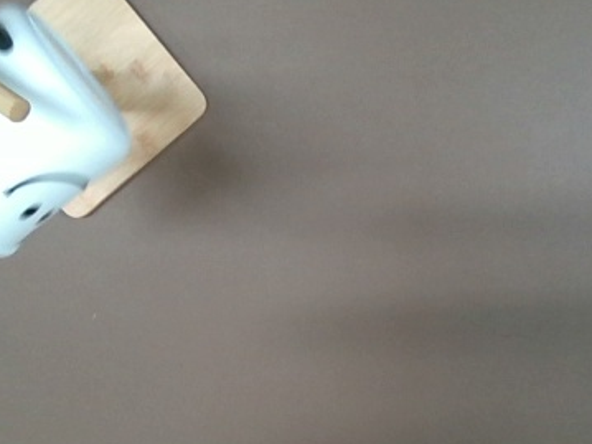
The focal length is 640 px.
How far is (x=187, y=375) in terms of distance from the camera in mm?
590

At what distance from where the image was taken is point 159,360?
1.929 feet

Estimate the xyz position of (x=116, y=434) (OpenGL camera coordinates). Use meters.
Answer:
(-0.171, -0.202, -0.592)

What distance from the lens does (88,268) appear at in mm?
581

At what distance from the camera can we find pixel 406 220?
0.585 meters

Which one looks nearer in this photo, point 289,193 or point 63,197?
point 63,197

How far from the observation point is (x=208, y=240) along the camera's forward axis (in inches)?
22.92

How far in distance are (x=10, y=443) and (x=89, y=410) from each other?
84 millimetres

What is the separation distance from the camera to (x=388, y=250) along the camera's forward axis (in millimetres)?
587

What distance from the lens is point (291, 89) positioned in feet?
1.887

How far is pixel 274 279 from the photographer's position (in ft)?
1.922

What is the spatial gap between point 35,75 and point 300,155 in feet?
1.041

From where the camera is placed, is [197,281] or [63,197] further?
[197,281]

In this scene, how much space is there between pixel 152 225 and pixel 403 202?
0.228 metres

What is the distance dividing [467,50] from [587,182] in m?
0.163

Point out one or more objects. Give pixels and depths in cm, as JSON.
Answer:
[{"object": "cup", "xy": [4, 155], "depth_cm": 28.7}]

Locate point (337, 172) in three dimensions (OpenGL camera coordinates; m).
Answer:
(0.037, 0.044, -0.581)
